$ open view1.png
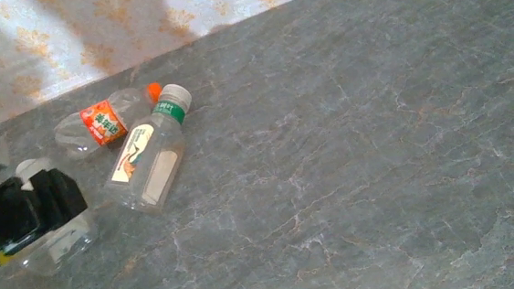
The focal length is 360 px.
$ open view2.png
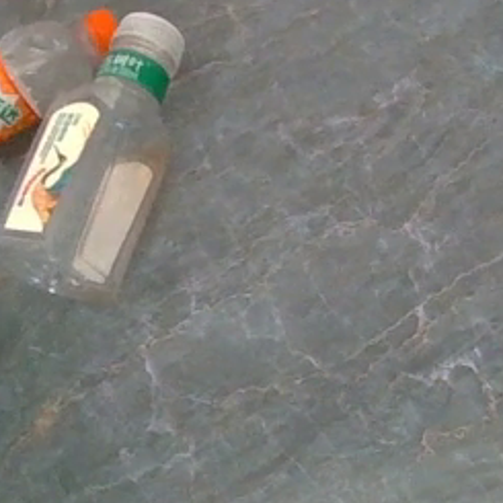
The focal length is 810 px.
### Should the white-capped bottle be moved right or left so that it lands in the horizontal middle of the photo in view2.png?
Right

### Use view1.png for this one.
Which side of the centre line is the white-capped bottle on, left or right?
Left

